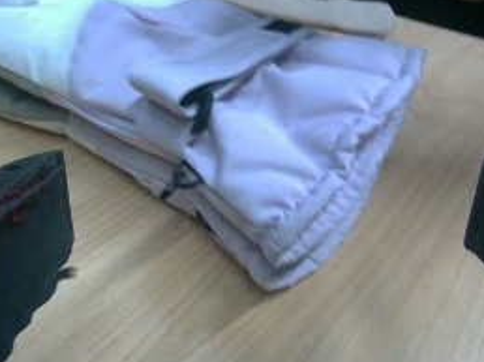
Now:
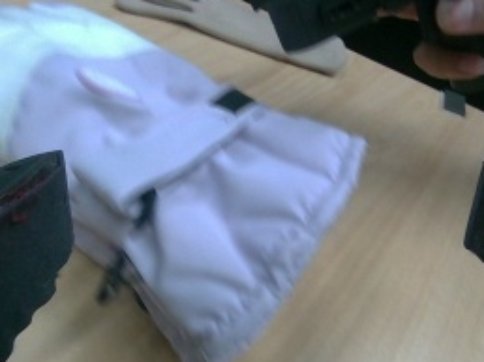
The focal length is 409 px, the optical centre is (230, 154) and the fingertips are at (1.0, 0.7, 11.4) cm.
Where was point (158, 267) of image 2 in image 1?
[218, 166]
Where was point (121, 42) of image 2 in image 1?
out of view
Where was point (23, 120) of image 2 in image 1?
[81, 53]
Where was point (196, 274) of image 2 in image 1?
[258, 165]
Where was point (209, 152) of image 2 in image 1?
[261, 65]
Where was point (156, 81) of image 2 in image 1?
[204, 21]
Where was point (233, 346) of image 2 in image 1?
[301, 236]
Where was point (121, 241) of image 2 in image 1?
[179, 151]
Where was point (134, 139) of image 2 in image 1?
[187, 57]
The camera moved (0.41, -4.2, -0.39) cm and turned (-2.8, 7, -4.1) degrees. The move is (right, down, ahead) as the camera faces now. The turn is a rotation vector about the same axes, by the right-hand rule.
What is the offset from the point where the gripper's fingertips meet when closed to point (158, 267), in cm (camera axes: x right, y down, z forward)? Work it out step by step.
Match in image 1: (218, 166)
Lens distortion: small
With the camera's turn undone = (218, 166) rotated by (2.8, -7, 4.1) degrees = (167, 143)
Shift in y = 143 - 267 = -124 px
Pixels from centre = 143 - 154 = -11 px
Depth = (focal length * move down - pixels from centre * move ahead) / shift = (409 * (-4.2) - (-11) * (-0.39)) / (-124) = (-1717.8 - 4.29) / (-124) = -1722.09 / (-124) = 13.9 cm
Right of the camera = (x - centre x) * depth / focal length = (158 - 230) * 13.9 / 409 = -2.4 cm
Down from the camera = (y - centre y) * depth / focal length = (267 - 154) * 13.9 / 409 = 3.8 cm
Offset = (right, down, depth) - fingertips = (-2.4, 3.8, 13.9) - (1.0, 0.7, 11.4) = (-3.4, 3.1, 2.5) cm
Is that point where the fingertips would close? no
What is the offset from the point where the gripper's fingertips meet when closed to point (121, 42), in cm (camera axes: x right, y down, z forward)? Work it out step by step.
Match in image 1: out of view, so can't triangulate
Estimated depth ≈ 21.6 cm
Right of the camera = (x - centre x) * depth / focal length = (121 - 230) * 21.6 / 409 = -5.8 cm
Down from the camera = (y - centre y) * depth / focal length = (42 - 154) * 21.6 / 409 = -5.9 cm
Offset = (right, down, depth) - fingertips = (-5.8, -5.9, 21.6) - (1.0, 0.7, 11.4) = (-6.8, -6.6, 10.2) cm
Is that point where the fingertips would close? no
